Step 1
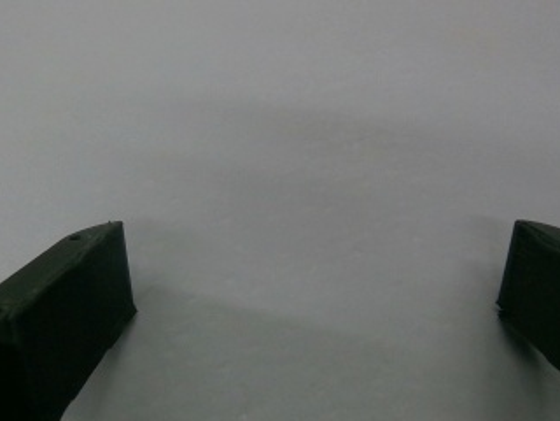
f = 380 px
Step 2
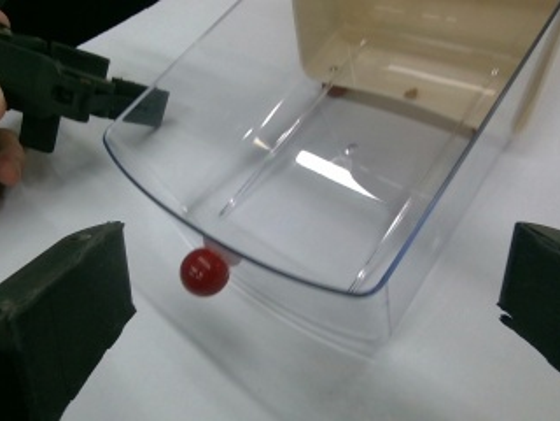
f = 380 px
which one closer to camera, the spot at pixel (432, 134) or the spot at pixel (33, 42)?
spot at pixel (432, 134)

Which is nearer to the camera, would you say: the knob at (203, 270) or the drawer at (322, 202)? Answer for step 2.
knob

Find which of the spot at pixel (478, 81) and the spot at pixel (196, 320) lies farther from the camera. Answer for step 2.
spot at pixel (478, 81)

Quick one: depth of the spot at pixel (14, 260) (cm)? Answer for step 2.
20.0

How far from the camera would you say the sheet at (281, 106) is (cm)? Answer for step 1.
12.5

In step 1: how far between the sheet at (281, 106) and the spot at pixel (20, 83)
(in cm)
9.2

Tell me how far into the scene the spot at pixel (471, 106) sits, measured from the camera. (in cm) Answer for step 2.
20.8

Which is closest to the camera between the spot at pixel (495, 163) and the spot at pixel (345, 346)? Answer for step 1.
spot at pixel (345, 346)

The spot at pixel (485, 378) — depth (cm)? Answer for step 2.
12.7

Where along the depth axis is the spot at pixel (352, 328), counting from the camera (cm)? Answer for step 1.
9.3

